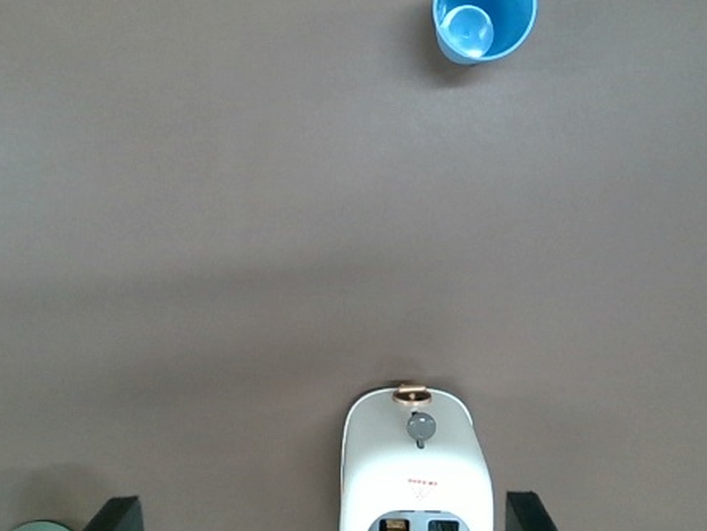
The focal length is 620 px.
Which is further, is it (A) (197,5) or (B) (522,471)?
(B) (522,471)

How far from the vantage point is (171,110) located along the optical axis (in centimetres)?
61.8

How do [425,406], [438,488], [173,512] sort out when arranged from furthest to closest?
[173,512], [425,406], [438,488]

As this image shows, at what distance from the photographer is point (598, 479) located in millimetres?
654

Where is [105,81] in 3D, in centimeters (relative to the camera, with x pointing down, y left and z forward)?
(-18.3, 24.7, 61.7)

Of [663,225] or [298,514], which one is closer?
[663,225]

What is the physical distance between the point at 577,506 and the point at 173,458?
0.447 m

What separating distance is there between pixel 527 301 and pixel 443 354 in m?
0.102

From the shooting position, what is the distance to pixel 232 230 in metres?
0.633

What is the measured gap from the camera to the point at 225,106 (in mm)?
615

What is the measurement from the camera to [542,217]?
616mm

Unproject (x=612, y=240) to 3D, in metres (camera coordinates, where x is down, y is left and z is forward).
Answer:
(-0.026, -0.263, 0.616)

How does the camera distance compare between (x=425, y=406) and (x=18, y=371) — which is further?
(x=18, y=371)

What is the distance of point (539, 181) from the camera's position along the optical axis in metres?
0.612

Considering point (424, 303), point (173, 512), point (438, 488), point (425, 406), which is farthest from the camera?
point (173, 512)

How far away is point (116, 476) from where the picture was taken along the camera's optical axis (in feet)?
2.225

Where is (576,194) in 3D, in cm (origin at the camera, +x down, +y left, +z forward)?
(-7.1, -22.3, 61.2)

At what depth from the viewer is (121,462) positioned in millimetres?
675

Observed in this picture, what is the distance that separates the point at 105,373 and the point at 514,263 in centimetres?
44.9

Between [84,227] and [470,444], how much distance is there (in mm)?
441

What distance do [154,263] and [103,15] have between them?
24.9 cm

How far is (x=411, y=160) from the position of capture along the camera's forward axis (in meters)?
0.615

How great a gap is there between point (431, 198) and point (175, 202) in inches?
10.29
